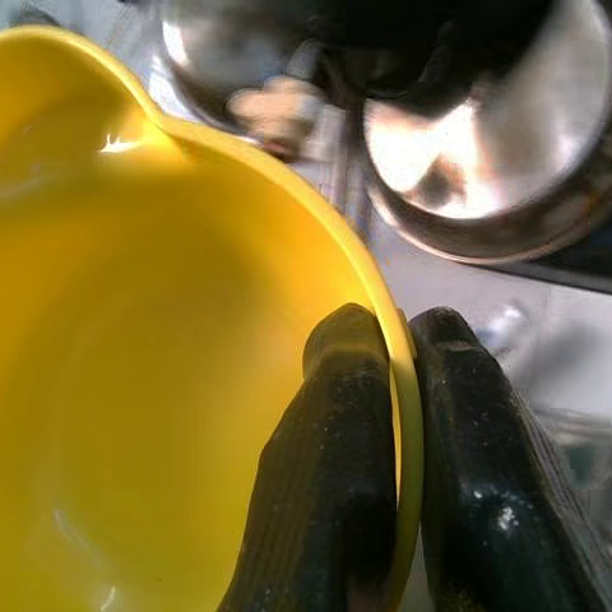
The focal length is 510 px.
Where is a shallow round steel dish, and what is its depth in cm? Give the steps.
Location: (505, 177)
Edges: (495, 70), (583, 235)
Span in the image = √((583 - 495)² + (235 - 70)²) = 187 px
Actual span ≈ 15.7 cm
Depth = focal length × actual span / span in the image = 510 × 15.7 / 187 = 42.8 cm
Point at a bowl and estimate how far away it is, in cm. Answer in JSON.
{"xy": [86, 394], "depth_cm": 15.1}
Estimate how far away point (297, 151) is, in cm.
36.9
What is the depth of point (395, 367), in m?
0.075
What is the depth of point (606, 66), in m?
0.385
